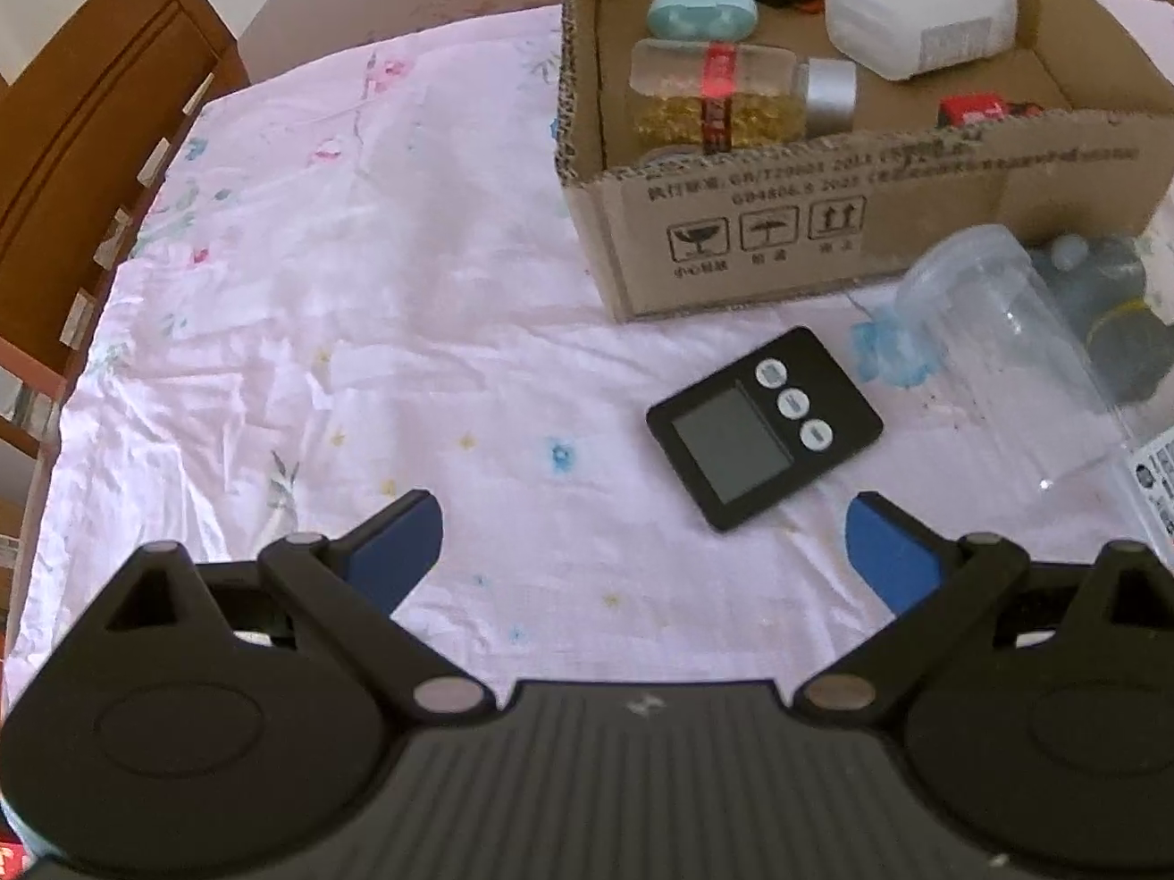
the cardboard box at (675, 234) depth value (centimetres) = 21.5
viewer distance to the black timer (centimetres) = 22.0
true width of the black timer (centimetres) = 6.8
